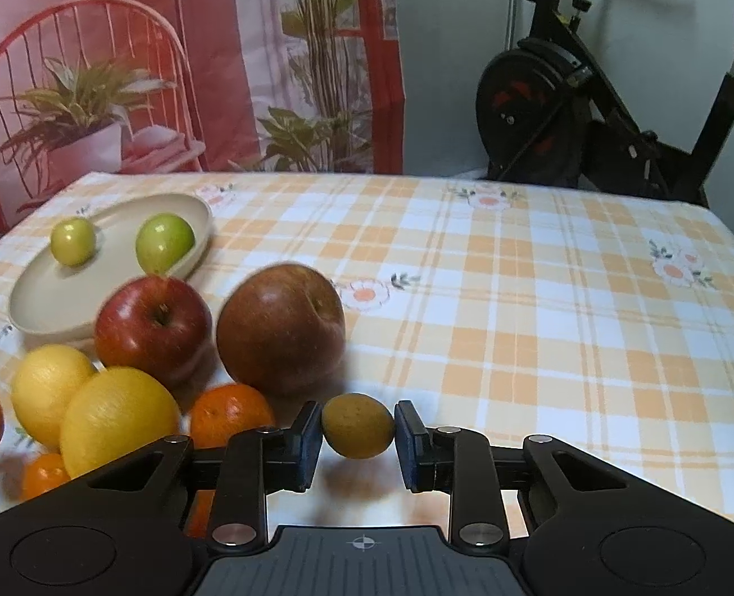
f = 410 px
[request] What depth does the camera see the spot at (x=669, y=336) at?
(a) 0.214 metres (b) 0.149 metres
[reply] a
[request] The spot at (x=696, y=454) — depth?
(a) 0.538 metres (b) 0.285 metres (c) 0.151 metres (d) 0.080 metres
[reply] c
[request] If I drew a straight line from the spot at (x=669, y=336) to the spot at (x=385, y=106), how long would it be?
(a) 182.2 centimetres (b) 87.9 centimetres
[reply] b
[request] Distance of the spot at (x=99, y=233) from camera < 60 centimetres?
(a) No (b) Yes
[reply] b
